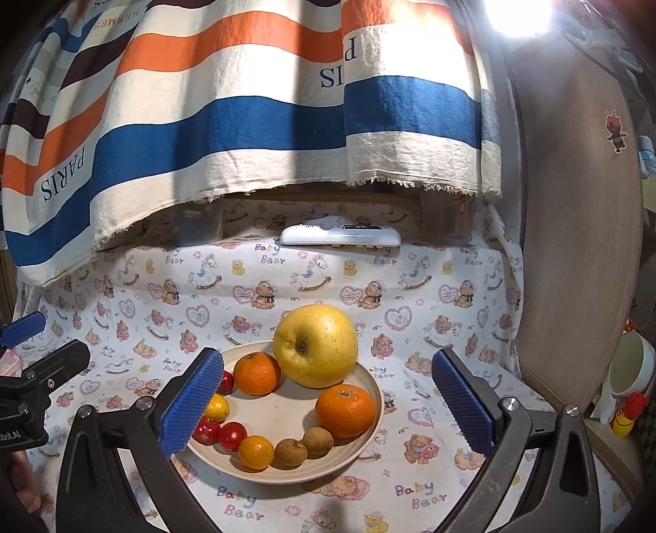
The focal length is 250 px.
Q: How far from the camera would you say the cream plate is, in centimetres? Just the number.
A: 23.6
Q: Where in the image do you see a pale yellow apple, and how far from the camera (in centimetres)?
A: (315, 347), 21.6 cm
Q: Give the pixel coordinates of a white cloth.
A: (431, 311)
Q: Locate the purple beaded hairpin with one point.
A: not found
